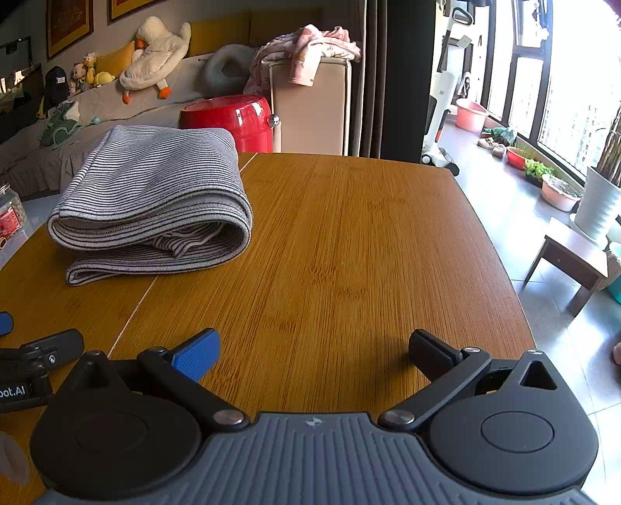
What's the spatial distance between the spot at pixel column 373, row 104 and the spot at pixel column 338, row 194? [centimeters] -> 84.4 centimeters
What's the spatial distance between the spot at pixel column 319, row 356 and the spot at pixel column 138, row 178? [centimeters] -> 18.5 centimeters
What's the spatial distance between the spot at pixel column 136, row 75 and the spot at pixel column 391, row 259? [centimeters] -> 180.1 centimeters
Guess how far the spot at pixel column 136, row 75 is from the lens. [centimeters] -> 116.7 centimeters
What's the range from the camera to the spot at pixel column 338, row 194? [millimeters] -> 282 millimeters
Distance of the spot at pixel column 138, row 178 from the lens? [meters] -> 0.189 meters
